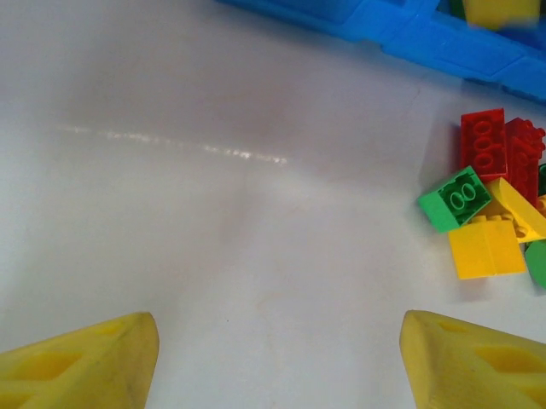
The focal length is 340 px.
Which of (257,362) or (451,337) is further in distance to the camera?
(257,362)

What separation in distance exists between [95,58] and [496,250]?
0.968ft

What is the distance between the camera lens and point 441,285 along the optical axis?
0.246 m

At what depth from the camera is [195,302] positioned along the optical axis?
18.6 centimetres

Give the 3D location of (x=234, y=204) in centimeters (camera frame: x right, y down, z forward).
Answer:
(-2.5, 0.1, 21.0)

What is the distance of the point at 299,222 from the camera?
0.221 metres

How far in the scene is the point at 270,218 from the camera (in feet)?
0.708

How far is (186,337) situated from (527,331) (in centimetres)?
26.1

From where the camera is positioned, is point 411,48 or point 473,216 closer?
point 473,216

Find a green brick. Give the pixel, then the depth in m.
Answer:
(456, 198), 0.250 m

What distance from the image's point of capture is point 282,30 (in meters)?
0.268

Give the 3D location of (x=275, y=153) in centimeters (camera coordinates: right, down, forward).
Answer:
(0.1, -3.5, 23.1)

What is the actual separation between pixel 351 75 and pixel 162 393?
261 millimetres

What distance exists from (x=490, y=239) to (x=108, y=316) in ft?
0.809

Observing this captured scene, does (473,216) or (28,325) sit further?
(473,216)

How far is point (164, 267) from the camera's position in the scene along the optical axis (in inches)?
7.30

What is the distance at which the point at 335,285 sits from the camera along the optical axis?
0.217 m

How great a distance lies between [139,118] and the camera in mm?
206
